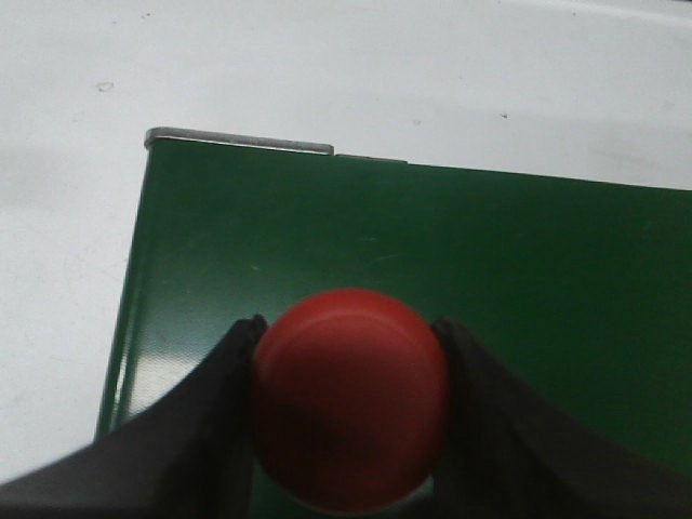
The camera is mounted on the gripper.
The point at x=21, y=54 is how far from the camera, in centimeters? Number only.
30.7
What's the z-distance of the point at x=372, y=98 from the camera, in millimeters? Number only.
322
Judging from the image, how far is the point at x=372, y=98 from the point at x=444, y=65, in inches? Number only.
2.1
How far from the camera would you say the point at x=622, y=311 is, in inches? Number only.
8.7
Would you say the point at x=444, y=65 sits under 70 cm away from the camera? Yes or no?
Yes.
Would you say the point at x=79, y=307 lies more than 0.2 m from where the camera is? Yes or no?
Yes.
